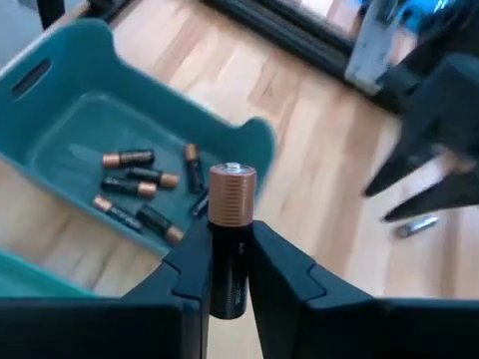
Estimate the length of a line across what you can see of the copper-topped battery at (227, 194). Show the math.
True span ≈ 1.4 cm
Opposite edges: (208, 193), (253, 196)
Apparent span = √((253 - 208)² + (196 - 193)²) = 45 px
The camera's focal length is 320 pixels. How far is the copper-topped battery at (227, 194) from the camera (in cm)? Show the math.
Distance from the camera = focal length · true span / apparent span = 320 · 1.4 / 45 = 10.0 cm
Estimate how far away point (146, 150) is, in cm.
31.8
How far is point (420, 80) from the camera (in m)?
0.27
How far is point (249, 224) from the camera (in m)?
0.10
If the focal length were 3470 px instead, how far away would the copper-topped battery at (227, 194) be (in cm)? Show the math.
Distance from the camera = focal length · true span / apparent span = 3470 · 1.4 / 45 = 108.0 cm
